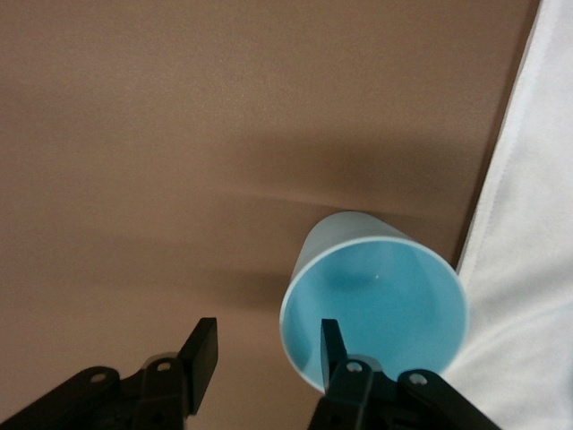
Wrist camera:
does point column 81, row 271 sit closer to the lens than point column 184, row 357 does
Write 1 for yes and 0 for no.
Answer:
0
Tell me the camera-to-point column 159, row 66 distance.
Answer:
That's 19.7 centimeters.
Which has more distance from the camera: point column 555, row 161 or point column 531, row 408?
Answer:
The farther one is point column 531, row 408.
